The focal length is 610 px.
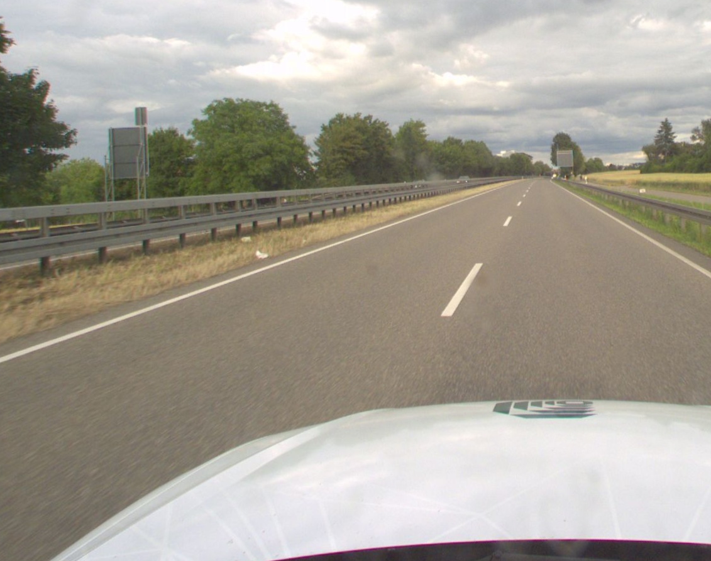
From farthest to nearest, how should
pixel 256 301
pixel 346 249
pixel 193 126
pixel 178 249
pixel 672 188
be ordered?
1. pixel 193 126
2. pixel 672 188
3. pixel 178 249
4. pixel 346 249
5. pixel 256 301

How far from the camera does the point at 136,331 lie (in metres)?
7.31

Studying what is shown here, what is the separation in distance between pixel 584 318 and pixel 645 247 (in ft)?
20.2

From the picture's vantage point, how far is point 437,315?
6961mm

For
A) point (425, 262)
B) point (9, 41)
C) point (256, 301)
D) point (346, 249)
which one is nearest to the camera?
point (256, 301)

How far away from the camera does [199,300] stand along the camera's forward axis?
8.84 metres

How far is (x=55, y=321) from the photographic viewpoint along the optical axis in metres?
7.92

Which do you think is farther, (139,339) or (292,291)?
(292,291)

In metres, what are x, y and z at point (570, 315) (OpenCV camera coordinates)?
(2.29, 0.42, 6.37)

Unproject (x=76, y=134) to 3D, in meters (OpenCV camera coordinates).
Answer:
(-11.45, -6.48, 30.21)

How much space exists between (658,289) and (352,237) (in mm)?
9579

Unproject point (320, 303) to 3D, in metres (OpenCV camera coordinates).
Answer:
(-0.33, 0.25, 8.04)

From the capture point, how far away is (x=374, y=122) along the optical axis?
253 ft

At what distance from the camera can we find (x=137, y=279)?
35.0 ft

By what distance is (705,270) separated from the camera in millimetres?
8345

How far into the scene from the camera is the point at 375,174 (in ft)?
256

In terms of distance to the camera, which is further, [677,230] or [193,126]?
[193,126]

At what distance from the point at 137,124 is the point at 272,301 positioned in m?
28.4

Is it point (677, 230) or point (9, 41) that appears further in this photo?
point (9, 41)

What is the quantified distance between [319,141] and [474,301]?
61.0m

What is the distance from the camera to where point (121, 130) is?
113ft

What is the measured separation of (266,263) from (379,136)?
67606 millimetres

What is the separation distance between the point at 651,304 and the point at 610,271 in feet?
8.18
